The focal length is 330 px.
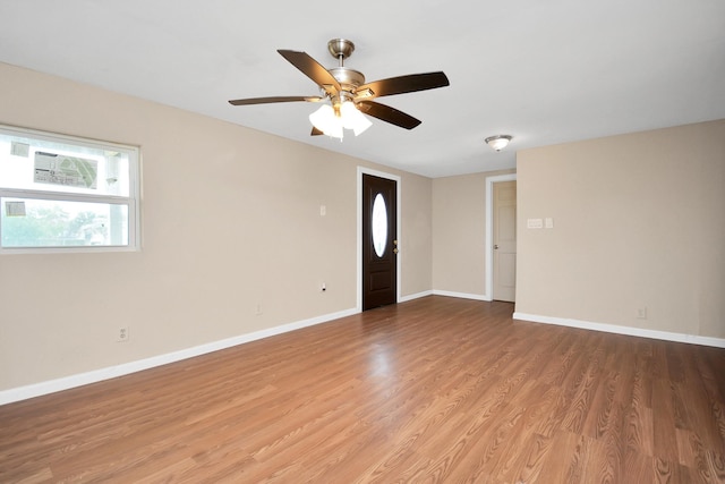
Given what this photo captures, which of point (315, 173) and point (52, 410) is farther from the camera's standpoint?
point (315, 173)

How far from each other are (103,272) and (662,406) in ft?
14.5

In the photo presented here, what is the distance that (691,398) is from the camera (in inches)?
97.4

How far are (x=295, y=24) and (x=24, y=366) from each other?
3.09 m

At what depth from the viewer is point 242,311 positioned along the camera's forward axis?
149 inches

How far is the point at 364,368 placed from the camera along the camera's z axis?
306cm

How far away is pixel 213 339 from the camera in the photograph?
3531 mm

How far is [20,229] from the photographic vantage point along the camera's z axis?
2.51m

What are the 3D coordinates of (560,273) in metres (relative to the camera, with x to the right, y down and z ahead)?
(2.69, 0.43, 4.54)

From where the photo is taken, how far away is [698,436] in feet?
6.57

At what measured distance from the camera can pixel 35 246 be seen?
255cm

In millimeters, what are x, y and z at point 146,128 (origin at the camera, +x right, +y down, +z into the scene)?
(-1967, -1032, 3047)

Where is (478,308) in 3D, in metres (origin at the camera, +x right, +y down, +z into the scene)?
(1.94, 1.12, 5.59)

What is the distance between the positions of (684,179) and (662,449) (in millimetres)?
3315

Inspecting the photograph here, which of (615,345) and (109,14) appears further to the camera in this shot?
(615,345)

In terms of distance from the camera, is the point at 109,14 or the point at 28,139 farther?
the point at 28,139

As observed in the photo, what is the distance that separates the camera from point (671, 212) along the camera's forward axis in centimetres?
387

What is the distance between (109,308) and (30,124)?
1525 mm

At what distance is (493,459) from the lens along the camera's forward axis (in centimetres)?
183

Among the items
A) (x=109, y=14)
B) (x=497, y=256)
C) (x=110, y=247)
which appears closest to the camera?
(x=109, y=14)

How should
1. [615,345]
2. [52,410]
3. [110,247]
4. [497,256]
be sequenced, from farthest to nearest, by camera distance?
[497,256], [615,345], [110,247], [52,410]

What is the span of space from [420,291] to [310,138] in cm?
381

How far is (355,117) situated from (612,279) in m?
4.03
